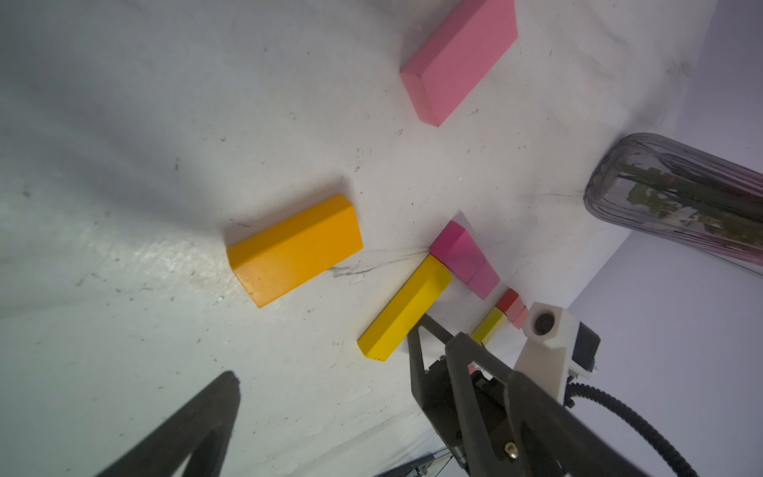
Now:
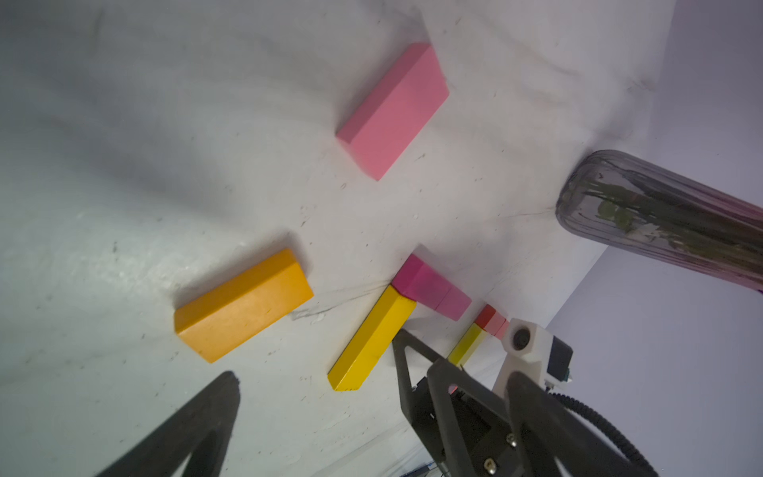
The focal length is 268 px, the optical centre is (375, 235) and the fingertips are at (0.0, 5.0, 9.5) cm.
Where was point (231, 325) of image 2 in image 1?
[280, 270]
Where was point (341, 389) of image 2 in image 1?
[371, 357]
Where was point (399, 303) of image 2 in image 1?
[437, 271]
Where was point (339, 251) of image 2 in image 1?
[386, 206]
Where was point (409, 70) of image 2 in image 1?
[482, 4]
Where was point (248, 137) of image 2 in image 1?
[317, 59]
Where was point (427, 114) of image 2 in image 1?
[494, 58]
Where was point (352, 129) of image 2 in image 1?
[421, 63]
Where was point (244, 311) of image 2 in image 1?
[294, 256]
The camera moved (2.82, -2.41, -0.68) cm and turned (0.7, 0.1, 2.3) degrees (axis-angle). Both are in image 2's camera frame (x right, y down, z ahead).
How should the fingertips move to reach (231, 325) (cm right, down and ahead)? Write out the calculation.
Match in image 1: (280, 270)
Lens distortion: small
Without the rotation = (280, 270) rotated by (-0.7, -0.1, -2.3) degrees = (281, 277)
Disparity in x = 281 - 231 = 50 px
Pixels from centre = 281 - 375 = -94 px
Depth = (focal length * move right - pixels from centre * move ahead) / disparity = (268 * 2.82 - (-94) * (-0.68)) / 50 = (755.76 - 63.92) / 50 = 691.84 / 50 = 13.8 cm
Right of the camera ≈ -7.4 cm
Down from the camera ≈ 4.3 cm
Offset = (right, down, depth) - fingertips = (-7.4, 4.3, 13.8) - (0.0, 5.0, 9.5) = (-7.4, -0.7, 4.3) cm
Would the fingertips close on that exact spot? no
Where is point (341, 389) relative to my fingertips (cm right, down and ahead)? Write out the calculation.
Match in image 1: (371, 357)
Lens distortion: small
Without the rotation = (371, 357) rotated by (-0.7, -0.1, -2.3) degrees = (376, 361)
Disparity in x = 376 - 341 = 35 px
Pixels from centre = 376 - 375 = 1 px
Depth = (focal length * move right - pixels from centre * move ahead) / disparity = (268 * 2.82 - 1 * (-0.68)) / 35 = (755.76 - (-0.68)) / 35 = 756.44 / 35 = 21.6 cm
Right of the camera ≈ -2.8 cm
Down from the camera ≈ 11.6 cm
Offset = (right, down, depth) - fingertips = (-2.8, 11.6, 21.6) - (0.0, 5.0, 9.5) = (-2.8, 6.6, 12.1) cm
Would the fingertips close on that exact spot? no
